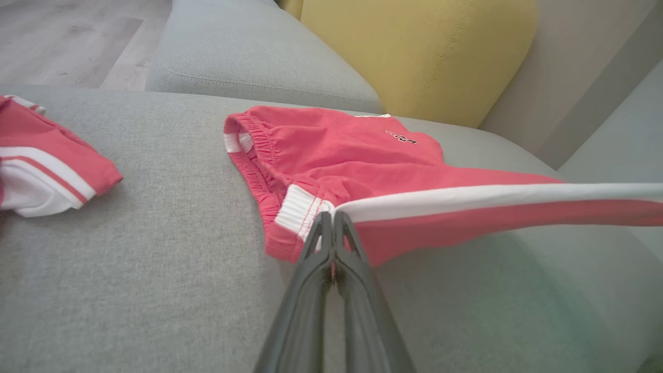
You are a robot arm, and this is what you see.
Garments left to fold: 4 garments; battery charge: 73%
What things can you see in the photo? A gripper, red and white clothing, a grey sofa, a yellow cushion and part of a floor.
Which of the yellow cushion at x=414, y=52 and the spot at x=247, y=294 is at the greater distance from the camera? yellow cushion at x=414, y=52
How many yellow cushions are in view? There is one yellow cushion.
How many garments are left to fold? 4 garments
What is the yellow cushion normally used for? Leaning or resting on
